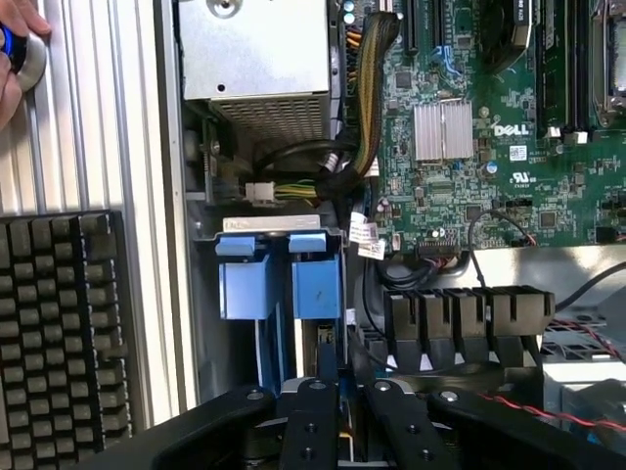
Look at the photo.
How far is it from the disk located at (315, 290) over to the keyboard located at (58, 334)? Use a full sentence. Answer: The 3D distance between the disk located at (315, 290) and the keyboard located at (58, 334) comes to 0.261 m.
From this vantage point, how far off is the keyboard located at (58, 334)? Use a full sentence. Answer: The depth of the keyboard located at (58, 334) is 0.317 m.
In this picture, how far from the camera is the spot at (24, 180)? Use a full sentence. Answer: From the viewpoint of this photo, the spot at (24, 180) is 0.346 m away.
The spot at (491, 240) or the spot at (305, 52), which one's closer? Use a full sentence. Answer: Between the spot at (305, 52) and the spot at (491, 240), the one that comes first in depth is the spot at (305, 52).
